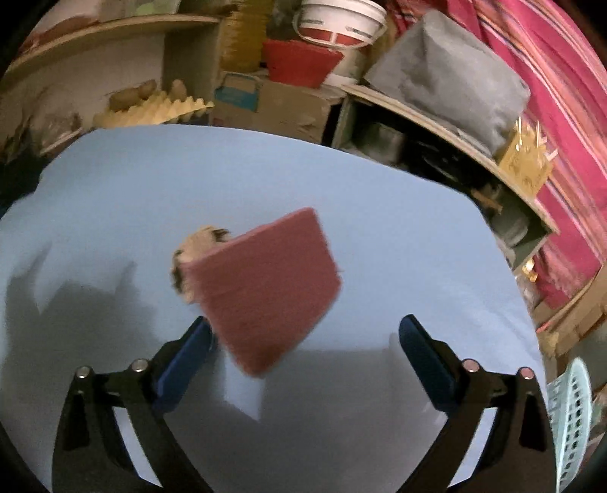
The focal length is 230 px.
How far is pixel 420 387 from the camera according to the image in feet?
0.398

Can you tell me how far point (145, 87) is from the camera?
0.453m

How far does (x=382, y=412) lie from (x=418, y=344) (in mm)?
56

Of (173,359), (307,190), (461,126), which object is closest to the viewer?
(173,359)

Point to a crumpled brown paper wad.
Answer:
(192, 251)

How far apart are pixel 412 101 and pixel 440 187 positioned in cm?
45.1

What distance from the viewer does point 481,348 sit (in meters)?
0.146

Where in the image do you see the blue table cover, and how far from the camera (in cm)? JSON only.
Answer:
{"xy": [398, 247], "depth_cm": 20.3}

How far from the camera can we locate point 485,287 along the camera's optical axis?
19.8 cm

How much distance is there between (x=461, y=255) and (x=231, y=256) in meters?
0.242

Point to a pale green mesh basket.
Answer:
(573,416)

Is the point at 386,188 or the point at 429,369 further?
the point at 386,188

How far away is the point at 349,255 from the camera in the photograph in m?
0.182

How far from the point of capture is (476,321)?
6.50 inches

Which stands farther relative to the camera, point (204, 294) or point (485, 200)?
point (485, 200)

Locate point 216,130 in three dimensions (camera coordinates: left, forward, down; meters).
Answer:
(0.117, 0.266, -0.158)

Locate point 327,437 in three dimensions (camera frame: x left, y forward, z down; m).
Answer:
(-0.012, 0.094, 0.101)

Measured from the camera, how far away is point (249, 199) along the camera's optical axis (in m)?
0.198

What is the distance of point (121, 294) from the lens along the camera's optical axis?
11.6 centimetres

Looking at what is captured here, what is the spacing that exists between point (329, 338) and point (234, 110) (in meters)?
0.633
